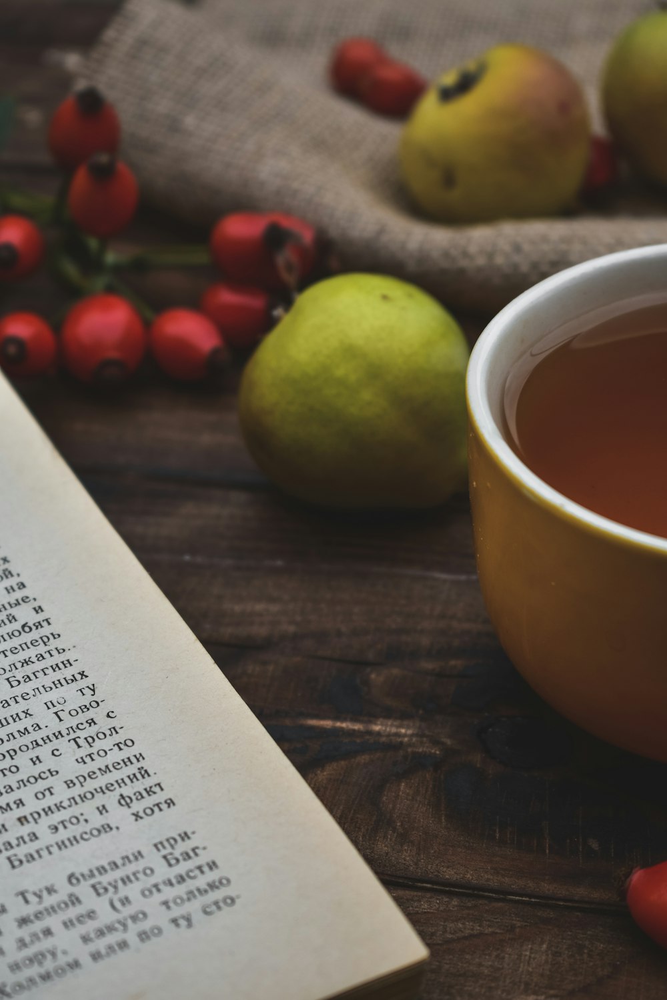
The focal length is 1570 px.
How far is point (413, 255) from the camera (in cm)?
39.2
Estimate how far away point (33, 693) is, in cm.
28.3
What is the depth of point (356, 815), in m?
0.287
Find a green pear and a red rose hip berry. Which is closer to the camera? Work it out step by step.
Green pear: pixel (359, 396), depth: about 33.0 cm
Red rose hip berry: pixel (264, 248), depth: about 37.3 cm
Comparison: 33.0 < 37.3
Closer: green pear
